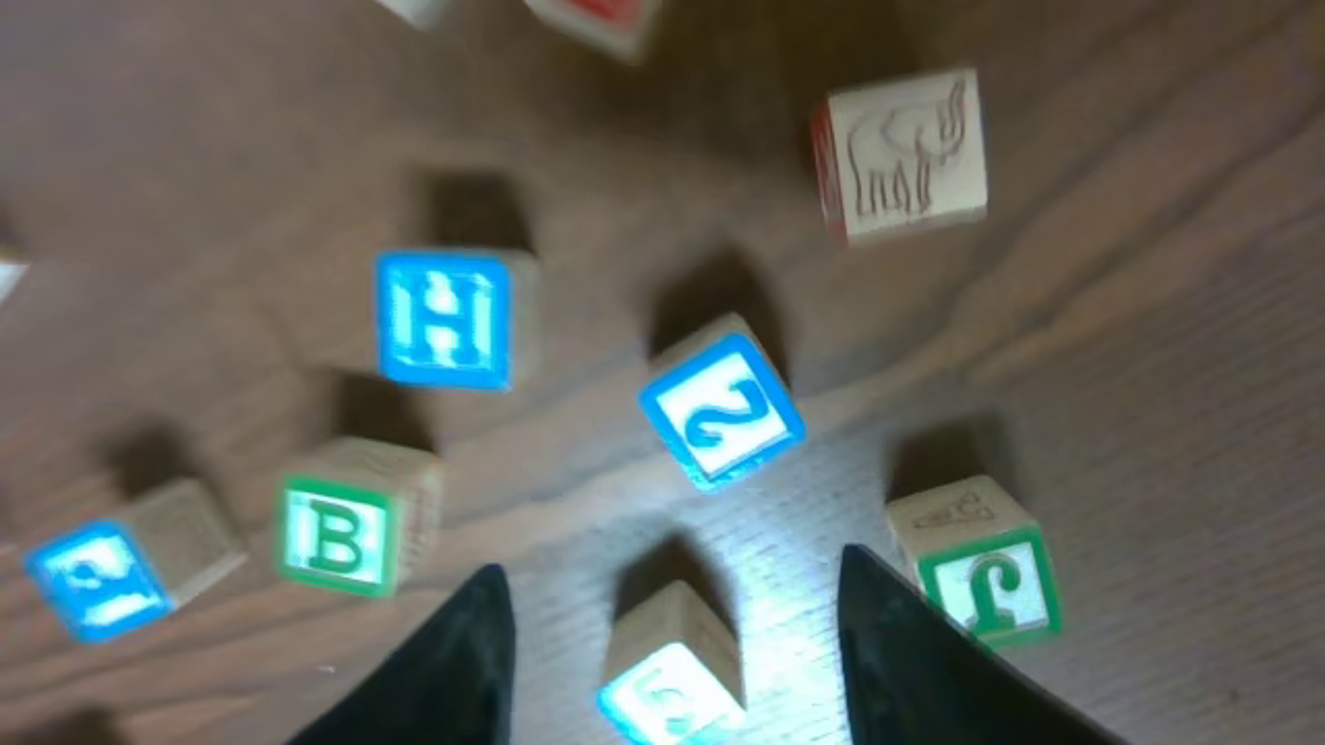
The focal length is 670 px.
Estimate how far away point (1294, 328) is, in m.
0.173
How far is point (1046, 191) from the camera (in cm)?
17.1
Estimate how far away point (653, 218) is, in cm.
17.9
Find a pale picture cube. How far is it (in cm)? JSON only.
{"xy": [967, 534], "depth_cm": 16.2}
